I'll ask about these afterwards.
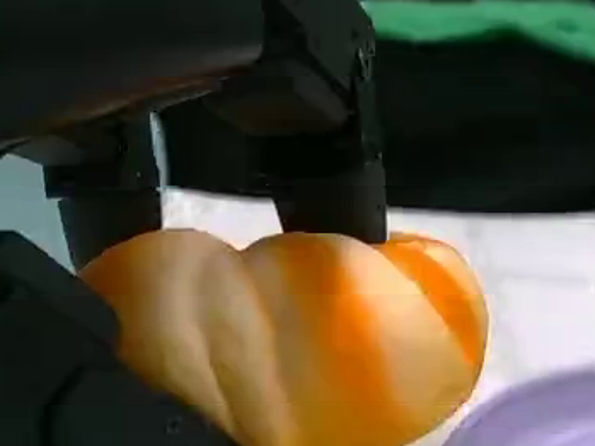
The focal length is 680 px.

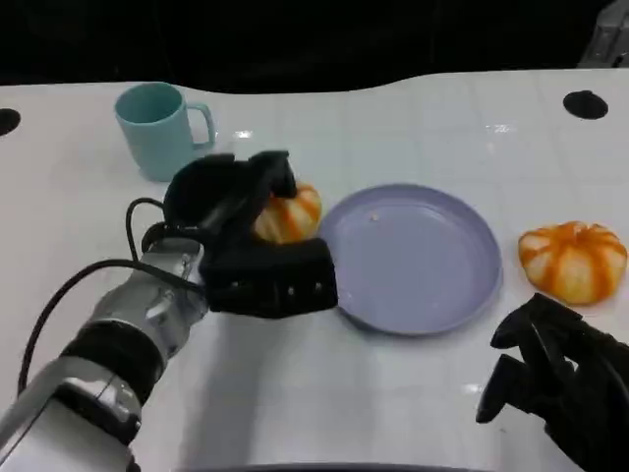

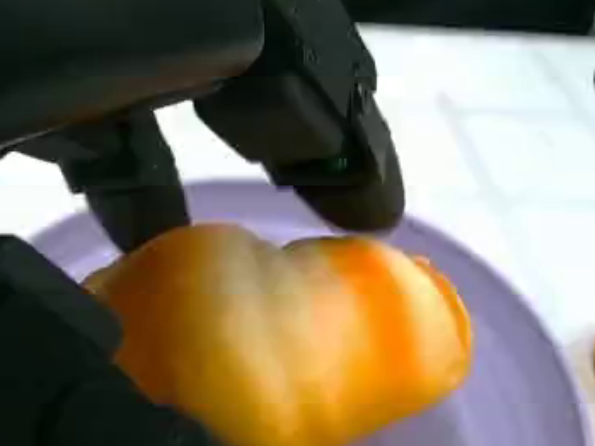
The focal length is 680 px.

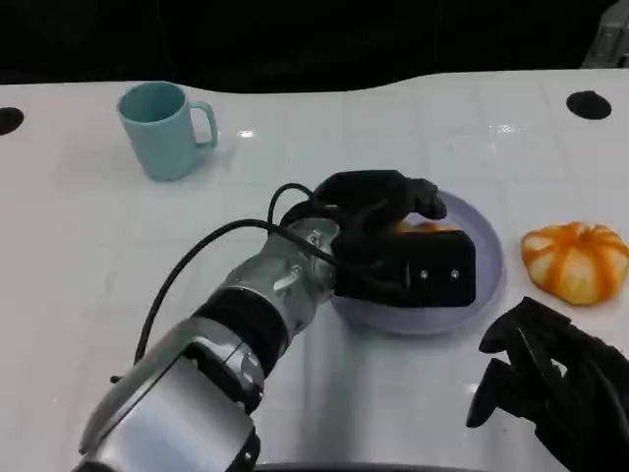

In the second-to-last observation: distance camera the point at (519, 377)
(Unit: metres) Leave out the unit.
0.229
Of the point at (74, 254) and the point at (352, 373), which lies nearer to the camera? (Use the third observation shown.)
point at (352, 373)
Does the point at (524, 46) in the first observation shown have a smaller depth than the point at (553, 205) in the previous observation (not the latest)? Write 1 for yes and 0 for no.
0
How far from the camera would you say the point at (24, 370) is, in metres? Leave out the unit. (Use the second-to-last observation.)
0.087
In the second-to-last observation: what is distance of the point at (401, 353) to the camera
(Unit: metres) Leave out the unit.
0.151
